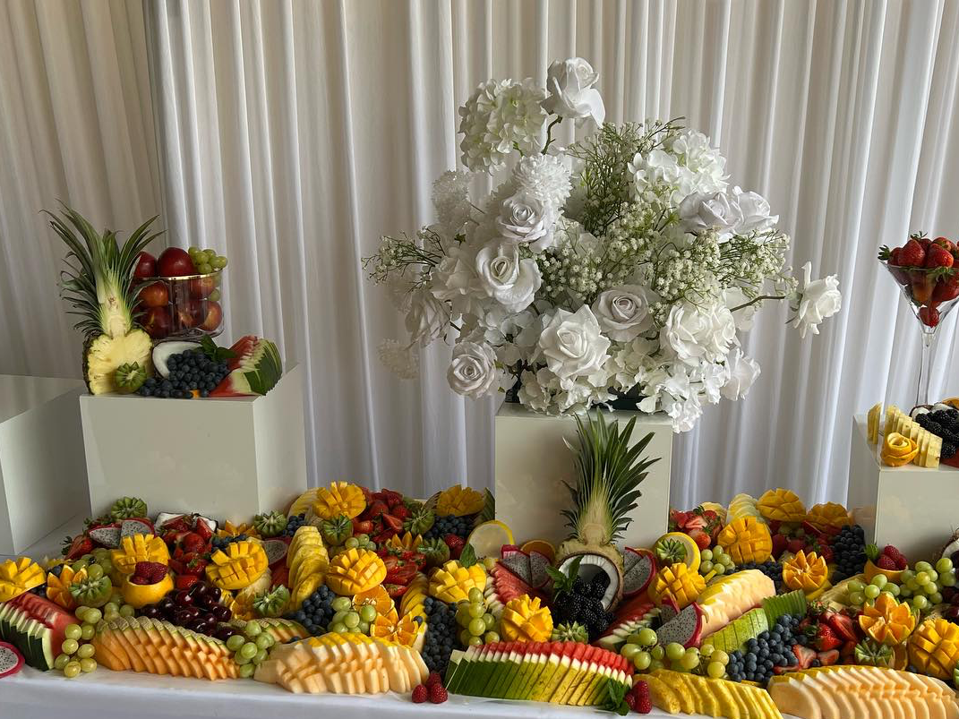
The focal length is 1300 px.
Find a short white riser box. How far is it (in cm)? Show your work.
Position in the image: (197, 452)
Edges: (86, 455), (303, 449)
Size in the image = √((303 − 86)² + (455 − 449)²) = 217 px
Actual size ≈ 38.2 cm
Distance = focal length × actual size ÷ size in the image = 1300 × 38.2 ÷ 217 = 228.8 cm
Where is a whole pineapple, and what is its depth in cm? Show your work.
Position in the image: (103, 297)
Edges: (80, 215), (115, 391)
Size in the image = √((115 − 80)² + (391 − 215)²) = 179 px
Actual size ≈ 31.2 cm
Distance = focal length × actual size ÷ size in the image = 1300 × 31.2 ÷ 179 = 226.6 cm
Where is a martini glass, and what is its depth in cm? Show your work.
Position in the image: (932, 305)
Edges: (915, 405), (940, 266)
Size in the image = √((940 − 915)² + (405 − 266)²) = 141 px
Actual size ≈ 22.7 cm
Distance = focal length × actual size ÷ size in the image = 1300 × 22.7 ÷ 141 = 209.3 cm
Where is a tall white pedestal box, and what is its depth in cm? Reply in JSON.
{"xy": [947, 502], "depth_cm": 211.8}
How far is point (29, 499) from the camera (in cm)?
236.1
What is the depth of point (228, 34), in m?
3.00
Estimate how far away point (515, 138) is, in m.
2.05
